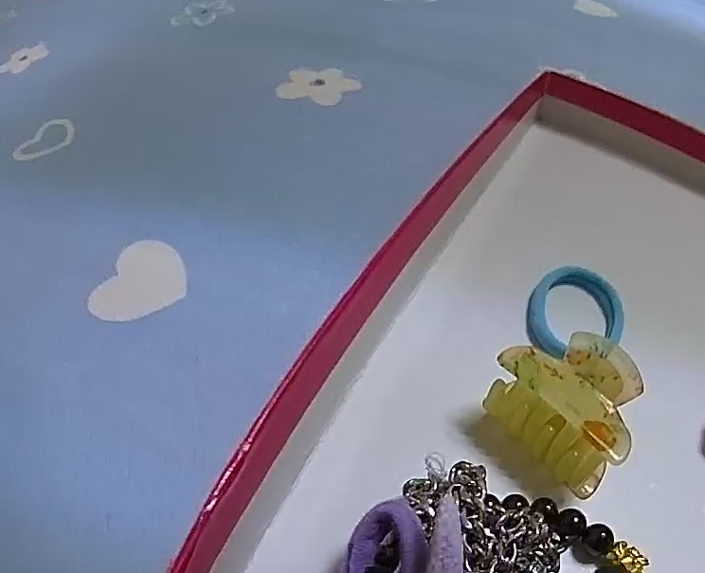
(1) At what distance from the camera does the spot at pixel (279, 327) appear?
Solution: 18.4 centimeters
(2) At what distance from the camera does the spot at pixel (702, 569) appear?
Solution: 12.6 centimeters
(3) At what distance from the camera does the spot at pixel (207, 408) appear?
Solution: 16.3 centimeters
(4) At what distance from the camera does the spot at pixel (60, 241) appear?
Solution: 21.8 centimeters
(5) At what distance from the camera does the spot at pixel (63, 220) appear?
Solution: 22.8 centimeters
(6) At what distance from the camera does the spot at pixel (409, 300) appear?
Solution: 19.1 centimeters
